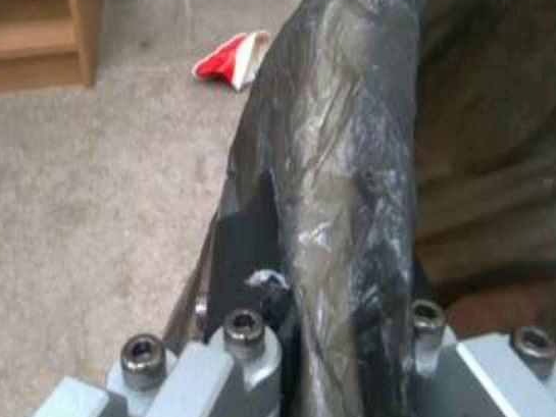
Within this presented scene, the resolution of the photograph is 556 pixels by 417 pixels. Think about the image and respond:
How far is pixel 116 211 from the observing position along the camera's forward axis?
67.9cm

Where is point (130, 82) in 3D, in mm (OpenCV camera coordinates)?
(-264, -169, 878)

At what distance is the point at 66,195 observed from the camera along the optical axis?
0.691 m

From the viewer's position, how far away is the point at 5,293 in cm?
58.0

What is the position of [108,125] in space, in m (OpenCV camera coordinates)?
(-0.276, -0.101, 0.798)

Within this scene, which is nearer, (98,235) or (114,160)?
(98,235)

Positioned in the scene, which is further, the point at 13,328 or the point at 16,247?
the point at 16,247

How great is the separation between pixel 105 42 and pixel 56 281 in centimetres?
48.5

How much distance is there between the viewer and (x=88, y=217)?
2.190 ft

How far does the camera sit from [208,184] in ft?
2.364

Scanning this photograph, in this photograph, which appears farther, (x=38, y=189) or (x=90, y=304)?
(x=38, y=189)

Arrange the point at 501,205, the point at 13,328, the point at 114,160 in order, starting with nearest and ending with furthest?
the point at 501,205 < the point at 13,328 < the point at 114,160

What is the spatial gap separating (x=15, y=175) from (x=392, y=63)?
2.319 ft

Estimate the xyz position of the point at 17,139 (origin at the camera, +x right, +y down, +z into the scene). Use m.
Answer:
(-0.412, -0.082, 0.762)

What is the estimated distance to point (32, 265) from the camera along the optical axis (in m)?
0.610

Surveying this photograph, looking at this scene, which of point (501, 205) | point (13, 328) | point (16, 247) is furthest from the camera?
point (16, 247)

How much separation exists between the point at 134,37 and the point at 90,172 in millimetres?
332

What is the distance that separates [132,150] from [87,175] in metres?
0.075

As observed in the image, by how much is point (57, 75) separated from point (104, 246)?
0.339 metres

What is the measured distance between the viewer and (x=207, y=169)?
2.427 feet

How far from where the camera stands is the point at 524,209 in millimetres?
248

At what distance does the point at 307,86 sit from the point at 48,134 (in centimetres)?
74.0

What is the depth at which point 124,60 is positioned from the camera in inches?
36.27
